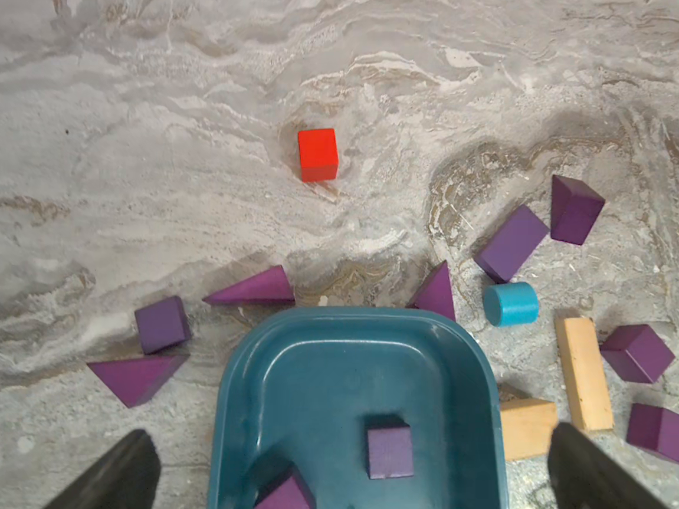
(1) What distance along the pointing axis separates the jaws from the purple brick near x=635, y=352? Give it in inches. Leave out the unit.
Solution: 6.1
(2) Check whether the purple cube near x=663, y=430 lies right of the TCP.
Solution: yes
(3) Robot, how far forward along the tool axis is the purple cube near x=663, y=430 from your fingertips? Give it in inches. Leave out the unit.
Solution: 4.8
